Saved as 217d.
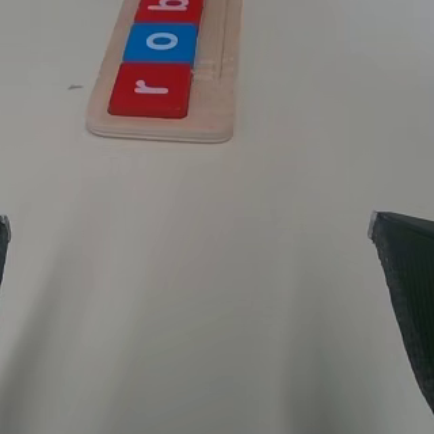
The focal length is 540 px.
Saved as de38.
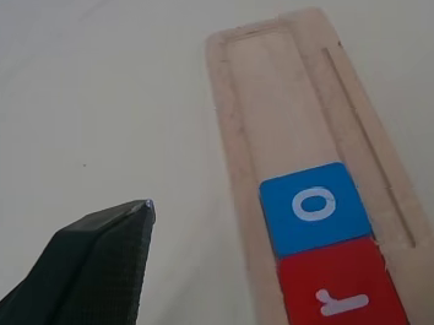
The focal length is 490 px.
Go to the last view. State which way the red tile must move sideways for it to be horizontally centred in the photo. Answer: left
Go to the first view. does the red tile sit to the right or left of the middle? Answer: left
